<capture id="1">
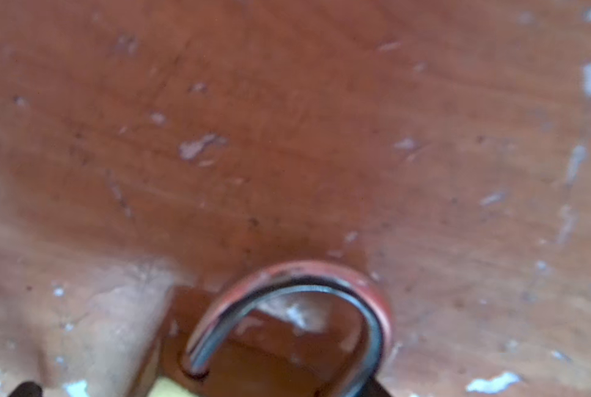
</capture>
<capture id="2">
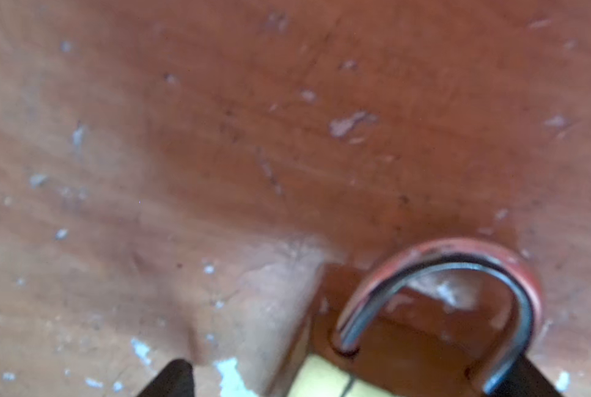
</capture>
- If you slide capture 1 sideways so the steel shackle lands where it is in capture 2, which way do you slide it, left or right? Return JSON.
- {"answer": "right"}
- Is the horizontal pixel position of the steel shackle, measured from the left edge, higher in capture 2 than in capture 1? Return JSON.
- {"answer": "yes"}
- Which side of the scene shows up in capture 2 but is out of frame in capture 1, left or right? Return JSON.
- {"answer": "left"}
